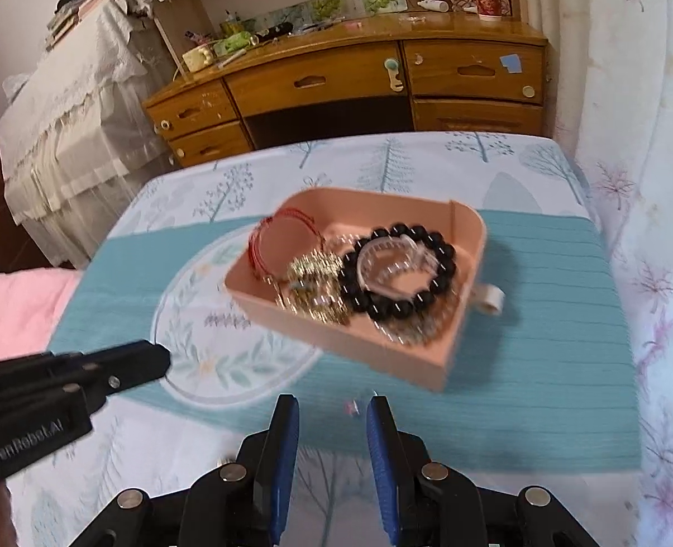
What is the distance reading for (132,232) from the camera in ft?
1.764

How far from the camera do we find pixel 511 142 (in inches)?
16.97

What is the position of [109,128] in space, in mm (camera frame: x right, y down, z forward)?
(-951, -662, 1144)

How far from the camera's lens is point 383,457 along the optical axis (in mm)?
82

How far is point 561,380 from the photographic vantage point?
21.4 centimetres

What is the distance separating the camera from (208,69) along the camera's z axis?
3.538 ft

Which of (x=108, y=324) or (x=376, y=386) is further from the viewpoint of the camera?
(x=108, y=324)

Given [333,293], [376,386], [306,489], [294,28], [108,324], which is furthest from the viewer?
[294,28]

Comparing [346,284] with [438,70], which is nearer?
[346,284]

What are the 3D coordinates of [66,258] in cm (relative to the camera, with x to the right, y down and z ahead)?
(-198.6, -19.0, 197.0)

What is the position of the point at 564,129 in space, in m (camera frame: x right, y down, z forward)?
(0.540, -0.366, 0.640)

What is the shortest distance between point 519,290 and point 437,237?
89 mm

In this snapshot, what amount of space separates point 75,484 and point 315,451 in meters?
0.292

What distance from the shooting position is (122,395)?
12.06 inches

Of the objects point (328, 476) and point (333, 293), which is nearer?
point (328, 476)

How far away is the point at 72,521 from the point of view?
212 mm

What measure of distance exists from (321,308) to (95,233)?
6.385 ft

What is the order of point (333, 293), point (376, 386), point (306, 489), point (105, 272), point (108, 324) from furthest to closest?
point (105, 272) > point (108, 324) > point (333, 293) > point (376, 386) > point (306, 489)

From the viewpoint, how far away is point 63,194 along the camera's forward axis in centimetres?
143.1

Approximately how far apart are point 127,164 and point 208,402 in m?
1.400

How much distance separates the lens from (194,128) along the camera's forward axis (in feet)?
3.876

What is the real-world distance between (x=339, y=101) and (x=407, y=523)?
1.126 m

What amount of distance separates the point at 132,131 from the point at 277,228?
1.360 m
